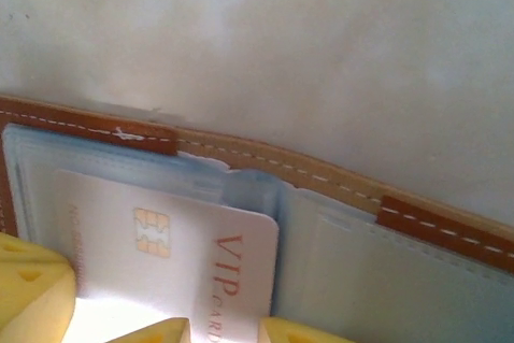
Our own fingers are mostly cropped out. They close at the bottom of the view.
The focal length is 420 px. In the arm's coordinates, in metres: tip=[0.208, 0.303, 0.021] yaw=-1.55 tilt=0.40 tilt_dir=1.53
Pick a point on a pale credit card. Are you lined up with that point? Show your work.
Pale credit card: at (172, 254)
Going straight down, the gripper lands at: (230, 329)
Error right in the image ≈ -0.014 m
Error up in the image ≈ 0.016 m
Image right, in the arm's axes = (cos(yaw), sin(yaw)) = (cos(-1.55), sin(-1.55)) = (0.021, -1.000)
Image up, in the arm's axes = (-sin(yaw), cos(yaw)) = (1.000, 0.021)
Move = error right × image right + error up × image up = -0.014 × (0.021, -1.000) + 0.016 × (1.000, 0.021) = (0.016, 0.014) m
Target = tip + move = (0.208, 0.303) + (0.016, 0.014) = (0.224, 0.317) m
Distance to move = √(0.016² + 0.014²) = 0.021 m
Lined up (within 0.02 m)? 0.021 ≥ 0.02, so no
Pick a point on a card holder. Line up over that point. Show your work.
Card holder: at (456, 291)
Going straight down, the gripper lands at: (230, 329)
Error right in the image ≈ 0.041 m
Error up in the image ≈ 0.025 m
Image right, in the arm's axes = (cos(yaw), sin(yaw)) = (cos(-1.55), sin(-1.55)) = (0.021, -1.000)
Image up, in the arm's axes = (-sin(yaw), cos(yaw)) = (1.000, 0.021)
Move = error right × image right + error up × image up = 0.041 × (0.021, -1.000) + 0.025 × (1.000, 0.021) = (0.026, -0.040) m
Target = tip + move = (0.208, 0.303) + (0.026, -0.040) = (0.234, 0.263) m
Distance to move = √(0.026² + (-0.040)²) = 0.048 m
Lined up already (within 0.02 m)? 0.048 ≥ 0.02, so no
